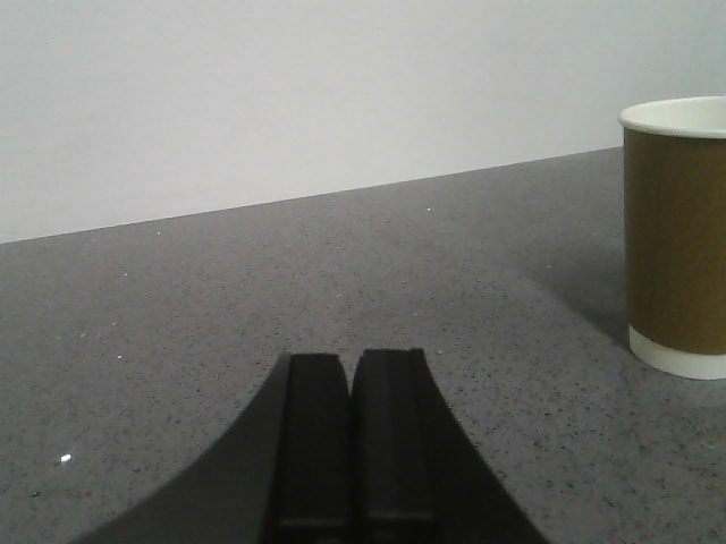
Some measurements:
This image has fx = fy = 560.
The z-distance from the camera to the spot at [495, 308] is 15.0 inches.
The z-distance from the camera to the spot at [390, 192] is 25.9 inches.
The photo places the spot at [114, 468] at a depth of 10.8 inches.
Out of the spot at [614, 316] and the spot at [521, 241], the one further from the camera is the spot at [521, 241].
